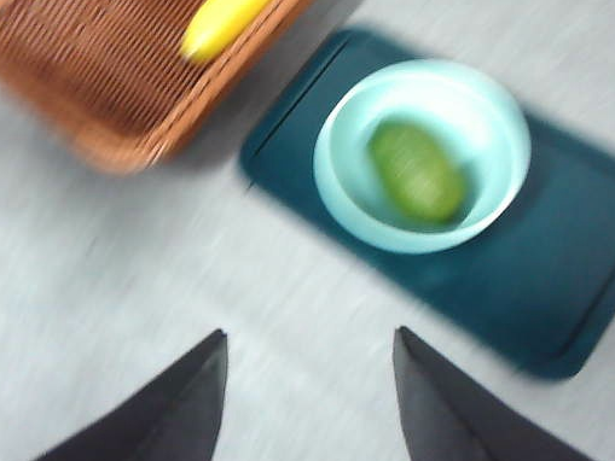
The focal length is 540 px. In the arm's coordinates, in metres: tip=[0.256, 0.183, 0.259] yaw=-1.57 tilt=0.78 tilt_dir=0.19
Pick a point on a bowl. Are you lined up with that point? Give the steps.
Bowl: at (480, 109)
Going straight down, the gripper lands at: (375, 408)
Offset right in the image ~ 0.076 m
Offset up in the image ~ 0.174 m
Image right, in the arm's axes = (cos(yaw), sin(yaw)) = (cos(-1.57), sin(-1.57)) = (0.001, -1.000)
Image up, in the arm's axes = (-sin(yaw), cos(yaw)) = (1.000, 0.001)
Move = offset right * image right + offset up * image up = 0.076 * (0.001, -1.000) + 0.174 * (1.000, 0.001) = (0.174, -0.076) m
New position = tip + move = (0.256, 0.183) + (0.174, -0.076) = (0.430, 0.107) m
Length of the move = sqrt(0.174**2 + (-0.076)**2) = 0.190 m
Lined up (within 0.02 m)? 0.190 >= 0.02, so no
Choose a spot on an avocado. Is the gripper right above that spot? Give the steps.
Avocado: at (418, 173)
Going straight down, the gripper lands at: (375, 408)
Offset right in the image ~ 0.035 m
Offset up in the image ~ 0.129 m
Image right, in the arm's axes = (cos(yaw), sin(yaw)) = (cos(-1.57), sin(-1.57)) = (0.001, -1.000)
Image up, in the arm's axes = (-sin(yaw), cos(yaw)) = (1.000, 0.001)
Move = offset right * image right + offset up * image up = 0.035 * (0.001, -1.000) + 0.129 * (1.000, 0.001) = (0.129, -0.035) m
New position = tip + move = (0.256, 0.183) + (0.129, -0.035) = (0.385, 0.148) m
Length of the move = sqrt(0.129**2 + (-0.035)**2) = 0.134 m
Lined up (within 0.02 m)? 0.134 >= 0.02, so no
